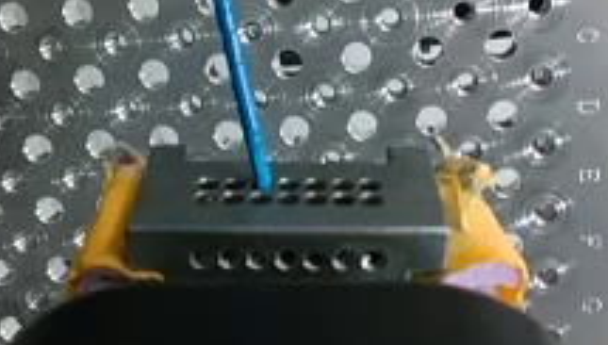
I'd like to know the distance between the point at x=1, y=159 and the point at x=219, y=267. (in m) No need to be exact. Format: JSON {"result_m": 0.18}
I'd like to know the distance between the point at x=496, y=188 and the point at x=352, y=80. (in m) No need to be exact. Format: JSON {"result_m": 0.06}
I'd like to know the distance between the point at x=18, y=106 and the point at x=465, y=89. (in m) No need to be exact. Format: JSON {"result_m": 0.14}
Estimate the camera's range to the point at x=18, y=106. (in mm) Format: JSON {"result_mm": 263}
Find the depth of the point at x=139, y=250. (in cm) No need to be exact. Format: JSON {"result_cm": 11}
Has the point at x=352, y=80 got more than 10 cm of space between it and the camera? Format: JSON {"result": true}
